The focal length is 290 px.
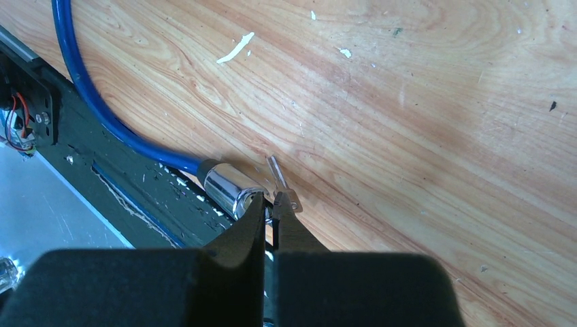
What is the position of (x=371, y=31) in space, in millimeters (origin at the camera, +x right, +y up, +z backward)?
(41, 62, -139)

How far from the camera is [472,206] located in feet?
0.452

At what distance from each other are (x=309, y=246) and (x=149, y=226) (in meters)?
0.242

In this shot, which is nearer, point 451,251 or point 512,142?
point 512,142

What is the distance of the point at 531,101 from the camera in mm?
117

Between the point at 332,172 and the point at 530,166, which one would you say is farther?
the point at 332,172

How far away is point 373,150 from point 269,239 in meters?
0.090

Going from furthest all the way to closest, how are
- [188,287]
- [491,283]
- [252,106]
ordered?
[252,106], [491,283], [188,287]

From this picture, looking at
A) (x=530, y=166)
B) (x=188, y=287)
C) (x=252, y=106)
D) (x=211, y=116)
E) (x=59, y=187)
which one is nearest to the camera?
(x=188, y=287)

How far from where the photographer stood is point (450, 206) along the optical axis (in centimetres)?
14.3

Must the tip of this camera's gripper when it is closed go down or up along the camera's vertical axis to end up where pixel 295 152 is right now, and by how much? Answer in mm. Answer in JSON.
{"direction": "up", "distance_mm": 25}

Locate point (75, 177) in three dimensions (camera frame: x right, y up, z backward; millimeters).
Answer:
(-240, -18, -331)

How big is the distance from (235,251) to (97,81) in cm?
26.5

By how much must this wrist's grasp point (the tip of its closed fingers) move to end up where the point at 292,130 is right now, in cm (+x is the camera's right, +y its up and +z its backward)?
(1.0, 3.8, -2.7)

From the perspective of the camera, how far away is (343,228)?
0.580 ft

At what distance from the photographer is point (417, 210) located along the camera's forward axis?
151mm

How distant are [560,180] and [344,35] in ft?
0.369

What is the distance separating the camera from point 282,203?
126 millimetres

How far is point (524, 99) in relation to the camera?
11.7 cm

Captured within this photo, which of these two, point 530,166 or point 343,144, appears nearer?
point 530,166

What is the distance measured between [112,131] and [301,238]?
24.7 cm

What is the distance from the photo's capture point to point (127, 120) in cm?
25.8

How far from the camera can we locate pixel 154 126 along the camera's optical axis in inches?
9.51

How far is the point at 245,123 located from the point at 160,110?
0.084 meters

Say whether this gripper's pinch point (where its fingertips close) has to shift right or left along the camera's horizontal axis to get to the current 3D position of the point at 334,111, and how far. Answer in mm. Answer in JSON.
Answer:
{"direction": "right", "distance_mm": 32}

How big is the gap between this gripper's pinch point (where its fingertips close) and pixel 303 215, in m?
0.046

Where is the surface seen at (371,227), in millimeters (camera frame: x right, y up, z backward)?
(49, -37, -167)
